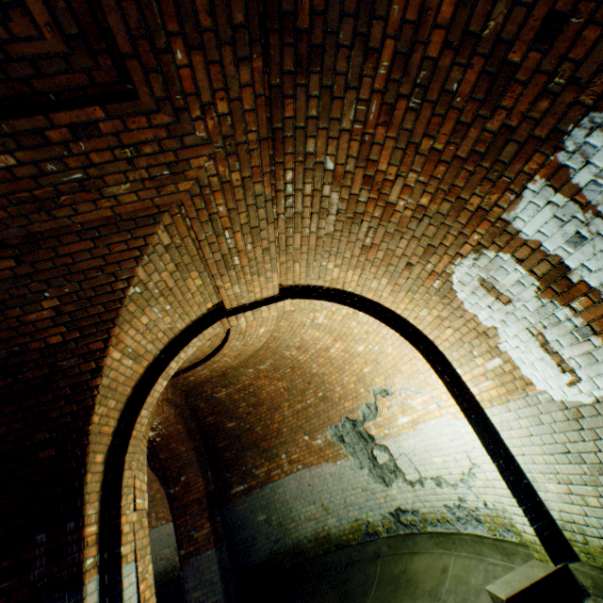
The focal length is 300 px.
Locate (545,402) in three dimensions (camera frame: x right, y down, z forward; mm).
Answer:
(2332, 970, 2887)

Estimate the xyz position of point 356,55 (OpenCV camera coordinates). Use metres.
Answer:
(0.37, -1.64, 2.01)

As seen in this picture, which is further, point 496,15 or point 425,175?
point 425,175

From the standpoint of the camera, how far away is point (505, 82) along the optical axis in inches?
73.8

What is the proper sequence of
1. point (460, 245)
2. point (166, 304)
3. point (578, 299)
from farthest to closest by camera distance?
point (166, 304), point (460, 245), point (578, 299)

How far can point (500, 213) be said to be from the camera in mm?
2451

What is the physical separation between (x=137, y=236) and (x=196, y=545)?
6763 mm

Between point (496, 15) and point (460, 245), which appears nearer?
point (496, 15)

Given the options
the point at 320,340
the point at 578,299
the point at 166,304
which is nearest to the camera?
the point at 578,299

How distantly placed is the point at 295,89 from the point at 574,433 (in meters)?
3.74

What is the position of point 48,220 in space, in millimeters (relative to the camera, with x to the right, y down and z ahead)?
(-1945, -627, 2318)

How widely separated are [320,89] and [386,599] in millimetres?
7080

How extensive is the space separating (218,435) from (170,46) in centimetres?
775

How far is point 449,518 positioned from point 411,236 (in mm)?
4766

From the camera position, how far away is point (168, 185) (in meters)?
2.42

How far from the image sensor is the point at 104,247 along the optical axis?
9.00 feet

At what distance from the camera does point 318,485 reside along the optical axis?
6.96 metres

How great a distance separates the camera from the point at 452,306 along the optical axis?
349cm

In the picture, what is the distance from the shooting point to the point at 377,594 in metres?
5.16

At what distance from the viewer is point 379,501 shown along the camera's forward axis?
616 centimetres

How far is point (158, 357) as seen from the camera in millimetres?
4055

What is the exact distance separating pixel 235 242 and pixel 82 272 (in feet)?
4.75

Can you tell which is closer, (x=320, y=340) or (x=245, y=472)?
(x=320, y=340)
